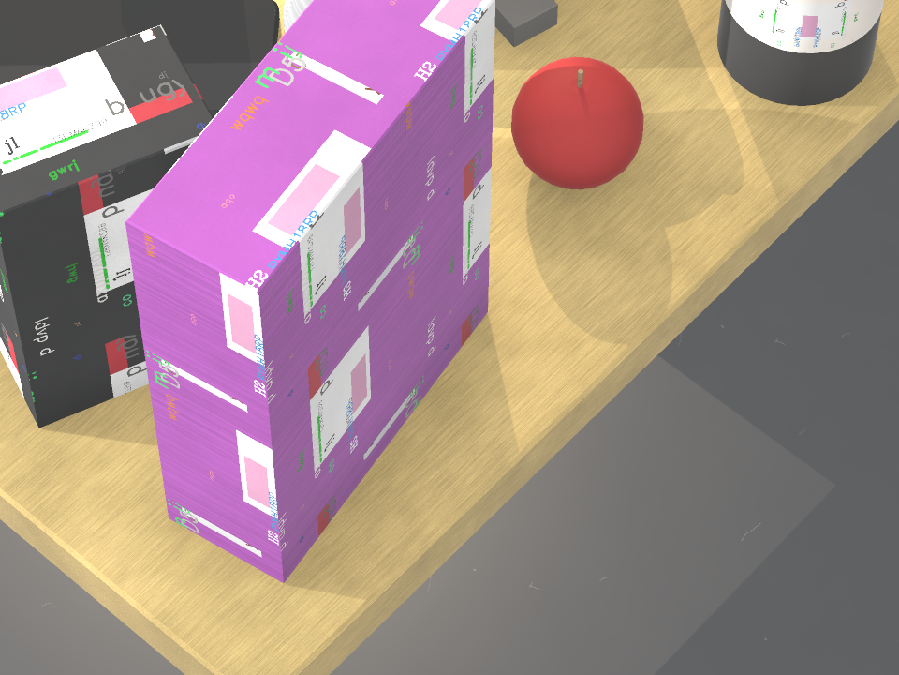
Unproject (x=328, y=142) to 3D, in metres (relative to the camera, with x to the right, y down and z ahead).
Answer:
(-0.046, -0.075, 1.169)

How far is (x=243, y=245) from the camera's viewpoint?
1143mm

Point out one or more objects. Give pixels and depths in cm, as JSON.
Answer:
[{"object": "box", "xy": [316, 266], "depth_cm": 117.2}]

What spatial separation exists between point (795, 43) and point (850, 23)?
27mm

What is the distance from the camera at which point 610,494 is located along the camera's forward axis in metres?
2.22

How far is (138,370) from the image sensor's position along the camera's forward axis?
1.36 m

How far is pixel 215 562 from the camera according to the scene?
132.3cm

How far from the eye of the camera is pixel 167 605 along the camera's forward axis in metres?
1.31

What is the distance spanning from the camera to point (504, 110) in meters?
1.46

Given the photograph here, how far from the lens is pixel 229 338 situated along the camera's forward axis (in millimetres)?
1172

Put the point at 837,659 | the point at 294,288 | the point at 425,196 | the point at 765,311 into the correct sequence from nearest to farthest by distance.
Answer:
the point at 294,288 < the point at 425,196 < the point at 837,659 < the point at 765,311

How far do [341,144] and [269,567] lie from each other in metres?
0.23

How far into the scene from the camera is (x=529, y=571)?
7.154ft

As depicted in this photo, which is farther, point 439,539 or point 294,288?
point 439,539

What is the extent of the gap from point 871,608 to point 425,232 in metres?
0.98

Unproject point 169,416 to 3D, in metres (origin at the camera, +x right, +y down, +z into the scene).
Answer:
(-0.115, 0.032, 1.255)

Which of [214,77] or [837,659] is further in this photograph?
[837,659]

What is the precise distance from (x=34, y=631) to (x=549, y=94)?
888 millimetres
